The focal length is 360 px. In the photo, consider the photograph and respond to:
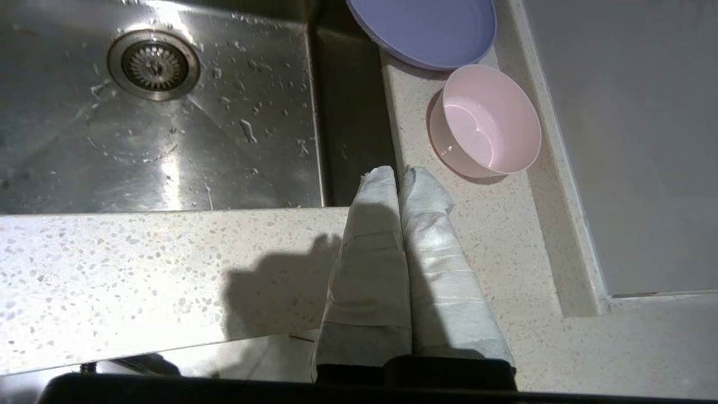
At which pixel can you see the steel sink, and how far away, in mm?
(84,163), 468 mm

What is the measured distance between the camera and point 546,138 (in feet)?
1.340

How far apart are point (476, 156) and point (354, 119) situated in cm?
17.3

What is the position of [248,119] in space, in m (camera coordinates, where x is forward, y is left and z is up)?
(0.559, 0.175, 0.132)

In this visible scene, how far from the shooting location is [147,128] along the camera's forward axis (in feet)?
1.665

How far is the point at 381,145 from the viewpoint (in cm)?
40.5

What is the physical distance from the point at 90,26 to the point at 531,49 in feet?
2.034

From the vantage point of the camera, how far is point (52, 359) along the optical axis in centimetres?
22.1

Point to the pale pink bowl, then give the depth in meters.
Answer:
(485, 123), 0.414 meters

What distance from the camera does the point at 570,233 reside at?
0.373 metres

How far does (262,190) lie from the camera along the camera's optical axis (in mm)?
534

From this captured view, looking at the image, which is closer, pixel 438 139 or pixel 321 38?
pixel 438 139

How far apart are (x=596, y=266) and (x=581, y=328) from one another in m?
0.070

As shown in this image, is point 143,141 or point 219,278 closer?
point 219,278

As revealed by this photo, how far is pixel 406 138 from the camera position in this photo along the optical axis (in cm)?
37.3

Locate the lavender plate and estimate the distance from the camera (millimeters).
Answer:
(429, 27), 405 millimeters

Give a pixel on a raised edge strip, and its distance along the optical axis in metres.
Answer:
(566, 225), 0.378 metres

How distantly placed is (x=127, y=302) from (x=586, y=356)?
16.56 inches

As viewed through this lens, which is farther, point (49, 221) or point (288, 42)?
point (288, 42)

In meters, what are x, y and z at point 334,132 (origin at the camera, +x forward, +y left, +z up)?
(0.548, 0.039, 0.109)

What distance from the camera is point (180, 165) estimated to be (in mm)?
506

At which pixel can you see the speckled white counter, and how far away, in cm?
[504,240], 37.5 cm
